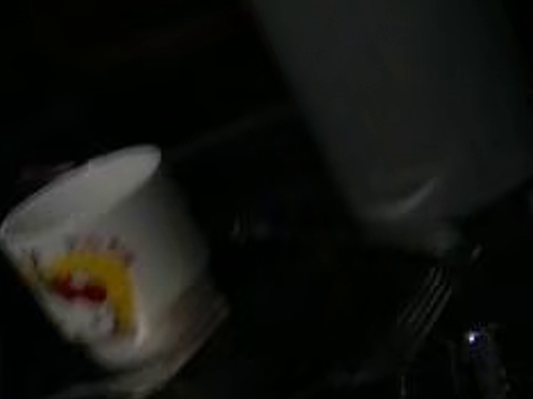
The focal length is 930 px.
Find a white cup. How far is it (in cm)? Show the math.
Location: (107, 248)
Opposite edges: (53, 319), (191, 223)
Size in the image = √((191 − 53)² + (319 − 223)²) = 168 px
True size ≈ 8.0 cm
Depth = focal length × true size ÷ size in the image = 930 × 8.0 ÷ 168 = 44.3 cm
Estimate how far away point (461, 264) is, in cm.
42.0
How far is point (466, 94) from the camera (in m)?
0.432
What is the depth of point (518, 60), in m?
0.459
